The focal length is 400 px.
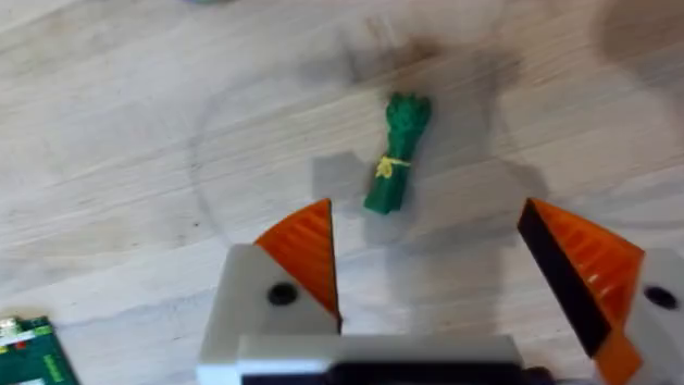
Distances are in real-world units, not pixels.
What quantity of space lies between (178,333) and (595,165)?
40.5cm

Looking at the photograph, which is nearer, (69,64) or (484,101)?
(484,101)

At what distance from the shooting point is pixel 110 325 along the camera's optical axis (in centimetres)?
40.0

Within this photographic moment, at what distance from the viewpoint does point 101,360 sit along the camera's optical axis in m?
0.411

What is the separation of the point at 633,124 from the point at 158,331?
18.07 inches

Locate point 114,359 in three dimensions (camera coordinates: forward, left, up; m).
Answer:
(0.409, 0.238, -0.175)

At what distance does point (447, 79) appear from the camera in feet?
1.033

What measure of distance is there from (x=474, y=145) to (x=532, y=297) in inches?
5.60

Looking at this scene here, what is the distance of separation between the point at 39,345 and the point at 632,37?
607mm

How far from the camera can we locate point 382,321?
36.4 cm

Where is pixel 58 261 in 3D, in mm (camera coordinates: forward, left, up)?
(390, 283, -69)

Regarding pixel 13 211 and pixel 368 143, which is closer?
pixel 368 143

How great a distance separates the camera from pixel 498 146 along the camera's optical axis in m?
0.320

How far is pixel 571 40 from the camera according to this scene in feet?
0.985

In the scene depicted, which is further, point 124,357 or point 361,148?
point 124,357

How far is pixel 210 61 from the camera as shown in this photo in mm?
333

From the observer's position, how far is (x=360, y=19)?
0.314m

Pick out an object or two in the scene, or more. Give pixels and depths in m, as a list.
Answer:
- wooden table [123,127]: 0.352 m
